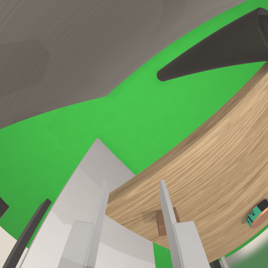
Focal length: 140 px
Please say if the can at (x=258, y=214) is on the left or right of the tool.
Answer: I'm going with right.
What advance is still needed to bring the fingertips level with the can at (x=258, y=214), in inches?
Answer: Approx. 0.8in.
